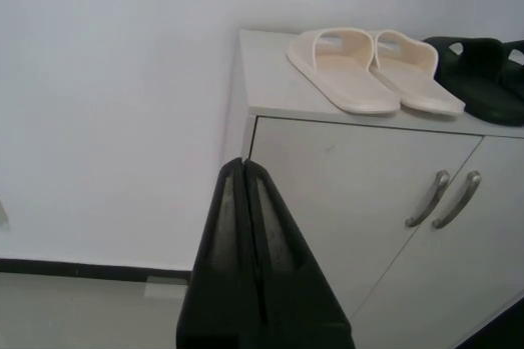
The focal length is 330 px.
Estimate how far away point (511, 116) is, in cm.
31.4
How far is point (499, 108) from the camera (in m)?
0.316
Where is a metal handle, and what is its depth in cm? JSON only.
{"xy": [474, 176], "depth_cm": 34.6}
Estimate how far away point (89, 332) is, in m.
0.806
